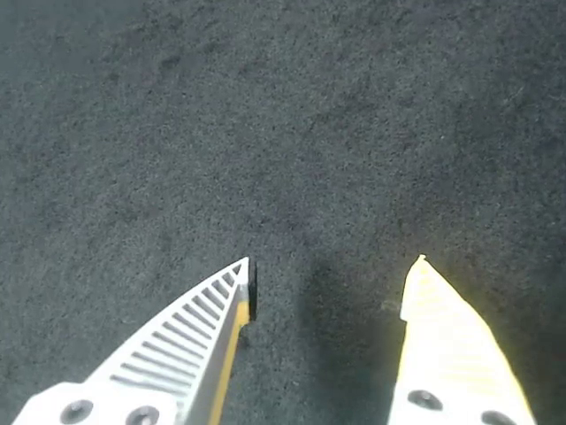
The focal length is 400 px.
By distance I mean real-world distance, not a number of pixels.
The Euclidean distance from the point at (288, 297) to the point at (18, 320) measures 11.1 cm.
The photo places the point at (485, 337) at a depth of 9.2 cm.
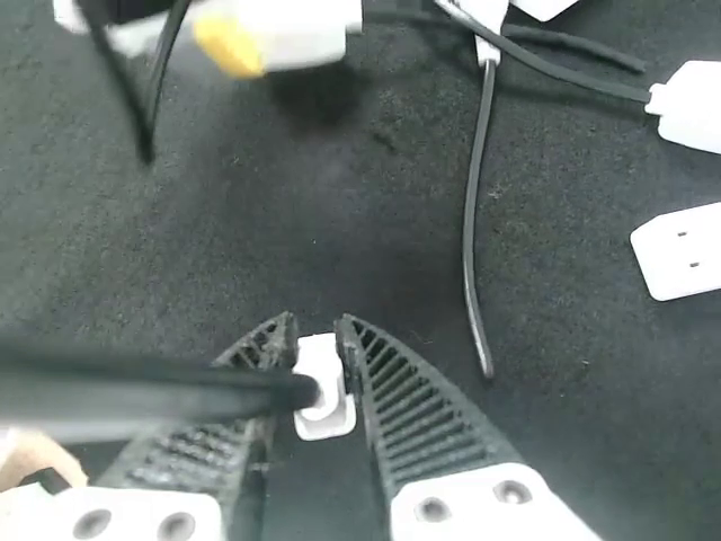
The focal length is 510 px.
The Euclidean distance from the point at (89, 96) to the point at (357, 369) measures 21.1 cm.
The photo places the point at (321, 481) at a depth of 19.6 cm.
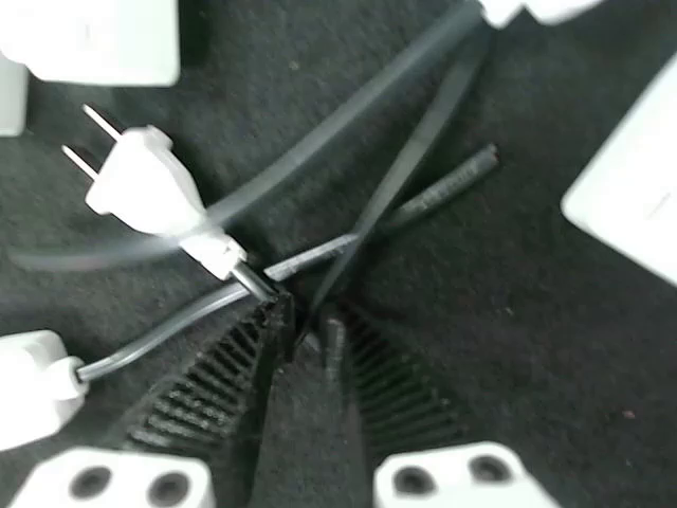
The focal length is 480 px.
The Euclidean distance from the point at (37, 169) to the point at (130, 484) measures 10.1 cm.
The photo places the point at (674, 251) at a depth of 9.2 cm.
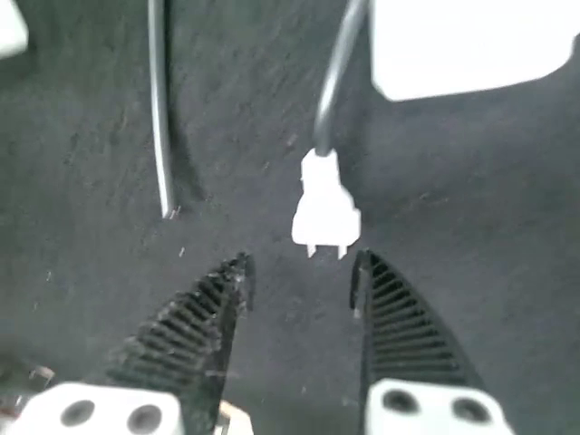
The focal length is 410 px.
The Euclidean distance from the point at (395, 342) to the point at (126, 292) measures 14.2 cm.
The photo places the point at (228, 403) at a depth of 23.2 cm.
